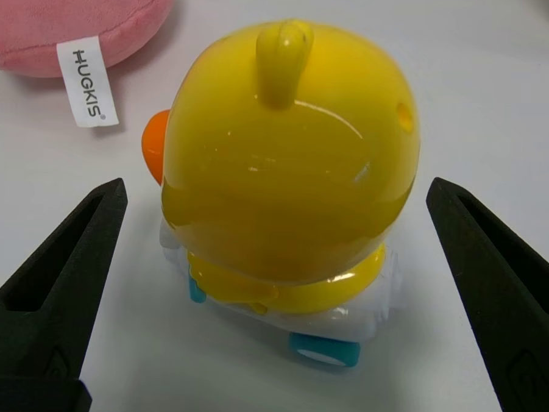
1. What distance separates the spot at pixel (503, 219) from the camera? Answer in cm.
17.6
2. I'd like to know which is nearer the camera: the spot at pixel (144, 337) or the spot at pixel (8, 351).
spot at pixel (8, 351)
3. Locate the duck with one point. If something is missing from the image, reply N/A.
(287, 169)
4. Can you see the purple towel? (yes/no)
No.
